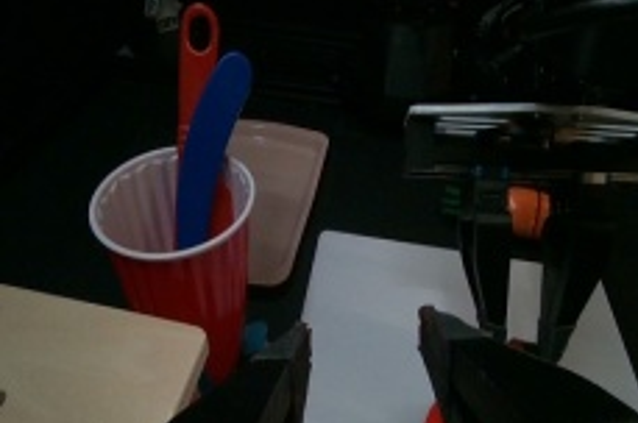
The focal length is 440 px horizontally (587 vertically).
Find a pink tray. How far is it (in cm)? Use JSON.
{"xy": [285, 162], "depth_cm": 49.1}
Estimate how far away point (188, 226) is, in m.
0.290
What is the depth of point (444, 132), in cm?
23.8
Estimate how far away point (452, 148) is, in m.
0.240
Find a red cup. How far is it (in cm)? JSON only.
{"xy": [132, 212], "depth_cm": 28.5}
